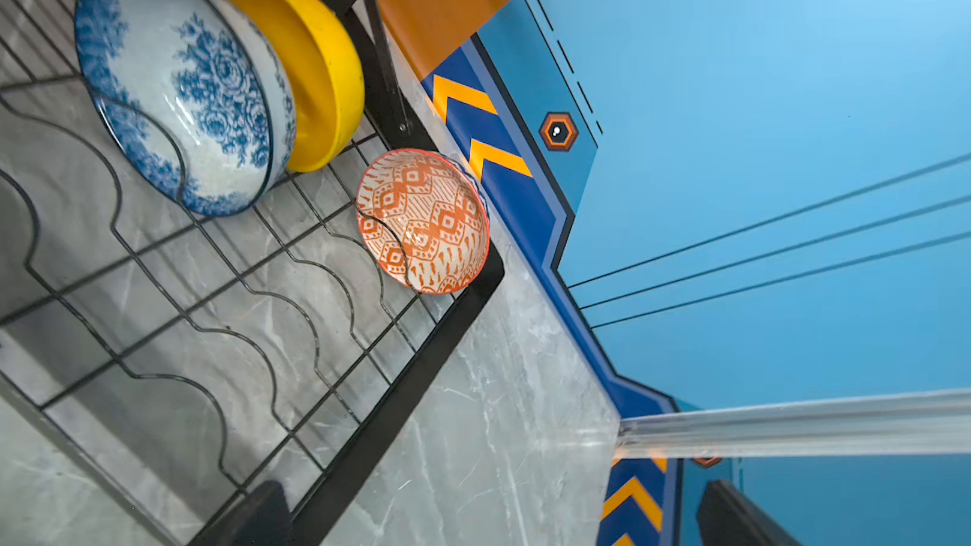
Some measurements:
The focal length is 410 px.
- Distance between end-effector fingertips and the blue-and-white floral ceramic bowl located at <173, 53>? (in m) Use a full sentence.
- Measured at the fingertips, my distance to the blue-and-white floral ceramic bowl located at <173, 53> is 0.294 m.
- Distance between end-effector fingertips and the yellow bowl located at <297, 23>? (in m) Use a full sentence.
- Measured at the fingertips, my distance to the yellow bowl located at <297, 23> is 0.260 m.
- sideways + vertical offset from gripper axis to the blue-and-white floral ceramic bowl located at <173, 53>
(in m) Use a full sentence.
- To center the blue-and-white floral ceramic bowl located at <173, 53> on the tool axis, the gripper moves 0.190 m left and 0.088 m up.
